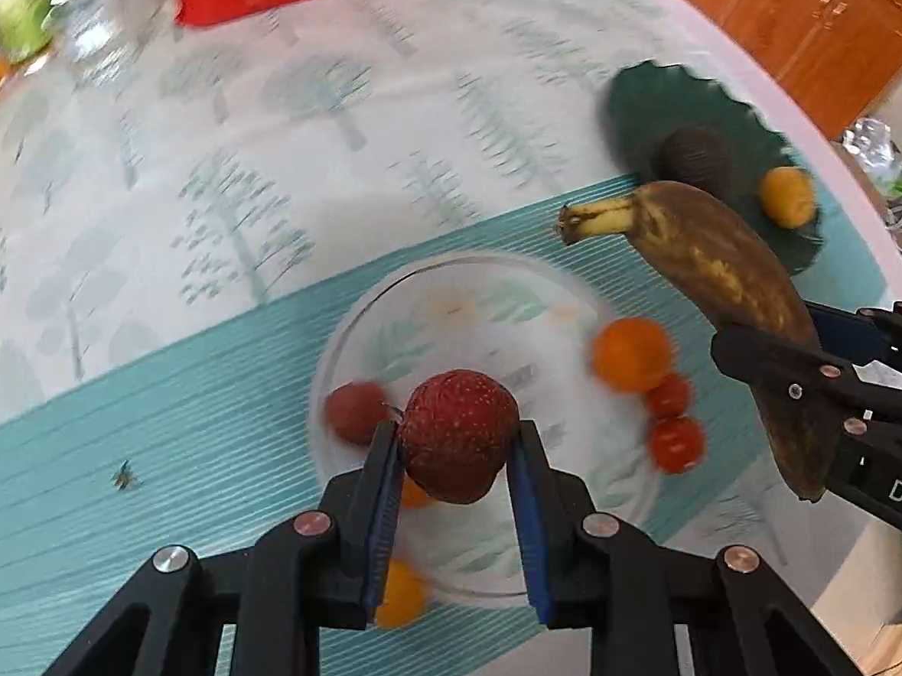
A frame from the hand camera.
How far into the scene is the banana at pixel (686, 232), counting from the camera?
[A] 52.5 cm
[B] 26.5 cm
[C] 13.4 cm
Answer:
[C]
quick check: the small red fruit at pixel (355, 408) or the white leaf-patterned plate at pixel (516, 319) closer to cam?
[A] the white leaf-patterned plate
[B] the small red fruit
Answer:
[B]
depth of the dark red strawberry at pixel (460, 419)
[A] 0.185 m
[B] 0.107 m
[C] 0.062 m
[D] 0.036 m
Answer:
[B]
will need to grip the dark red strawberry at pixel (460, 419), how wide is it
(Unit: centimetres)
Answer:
2.7 cm
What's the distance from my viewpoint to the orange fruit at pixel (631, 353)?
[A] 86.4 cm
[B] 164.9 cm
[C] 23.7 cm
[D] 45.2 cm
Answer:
[C]
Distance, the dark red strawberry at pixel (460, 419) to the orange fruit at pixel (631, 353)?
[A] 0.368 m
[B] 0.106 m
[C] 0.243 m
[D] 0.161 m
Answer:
[D]
